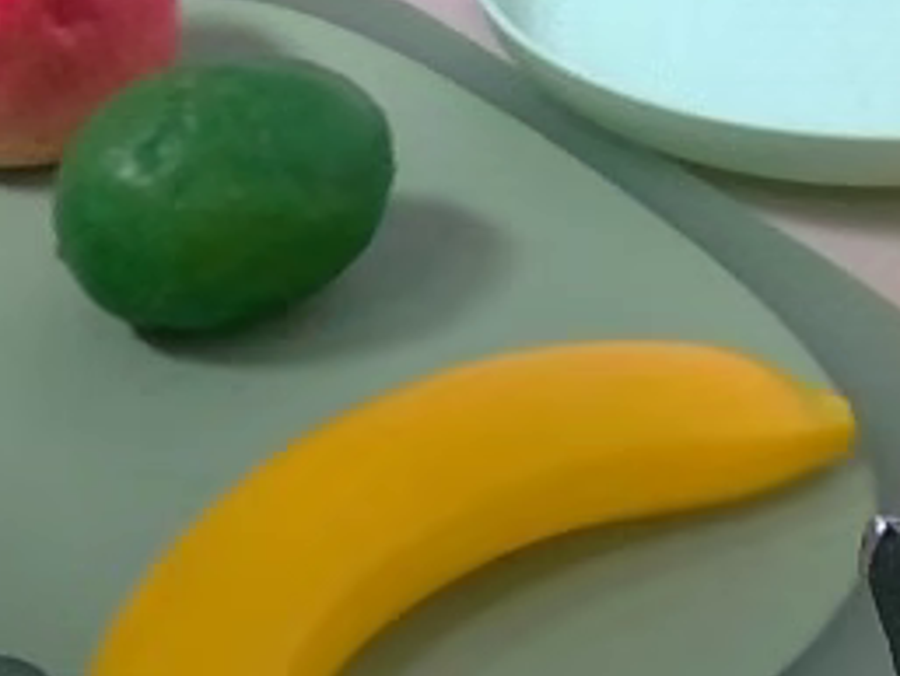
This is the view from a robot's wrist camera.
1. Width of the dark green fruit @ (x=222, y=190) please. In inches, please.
Maybe 2.6 inches.
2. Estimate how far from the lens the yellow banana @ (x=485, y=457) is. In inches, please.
I'd estimate 8.9 inches.
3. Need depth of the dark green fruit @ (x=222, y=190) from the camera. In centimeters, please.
Its depth is about 26.5 centimeters.
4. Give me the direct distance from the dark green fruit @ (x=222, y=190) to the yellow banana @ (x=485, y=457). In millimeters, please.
They're about 78 millimeters apart.
